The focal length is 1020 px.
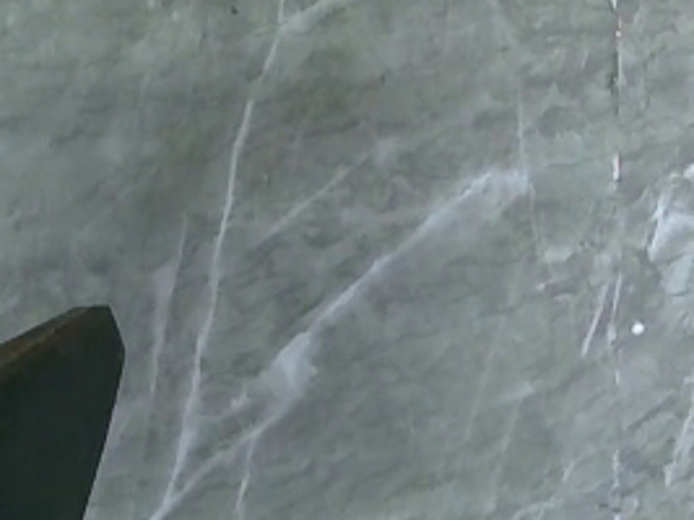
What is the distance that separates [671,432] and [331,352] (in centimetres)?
13.4

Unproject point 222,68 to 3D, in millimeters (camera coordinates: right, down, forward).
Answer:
(-33, -51, 274)

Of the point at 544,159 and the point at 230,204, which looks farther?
the point at 544,159

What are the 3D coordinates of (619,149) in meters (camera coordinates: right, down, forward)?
(0.089, -0.036, 0.325)

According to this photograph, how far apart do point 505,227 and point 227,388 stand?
0.097 meters

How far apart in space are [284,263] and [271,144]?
0.034 meters

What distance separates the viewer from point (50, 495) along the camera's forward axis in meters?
0.131

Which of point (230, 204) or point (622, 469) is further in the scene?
point (622, 469)

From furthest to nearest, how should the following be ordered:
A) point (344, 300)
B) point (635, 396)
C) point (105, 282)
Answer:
point (635, 396)
point (344, 300)
point (105, 282)

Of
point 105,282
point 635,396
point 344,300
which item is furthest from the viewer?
point 635,396

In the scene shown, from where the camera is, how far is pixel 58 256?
267 mm

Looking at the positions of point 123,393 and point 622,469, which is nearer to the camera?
point 123,393

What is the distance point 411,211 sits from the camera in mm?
301

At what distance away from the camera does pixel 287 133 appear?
283 millimetres

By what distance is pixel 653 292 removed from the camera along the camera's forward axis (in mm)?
338

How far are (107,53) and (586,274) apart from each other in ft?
0.535

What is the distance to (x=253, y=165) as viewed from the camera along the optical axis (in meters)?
0.281

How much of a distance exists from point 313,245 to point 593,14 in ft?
0.380

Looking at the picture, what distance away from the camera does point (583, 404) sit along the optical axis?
0.335 m

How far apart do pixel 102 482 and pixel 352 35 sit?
139 mm

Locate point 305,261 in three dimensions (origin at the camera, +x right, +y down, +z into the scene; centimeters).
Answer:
(-1.1, 0.0, 29.1)

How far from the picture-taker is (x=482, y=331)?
31.6 cm

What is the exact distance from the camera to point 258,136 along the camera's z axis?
280 millimetres
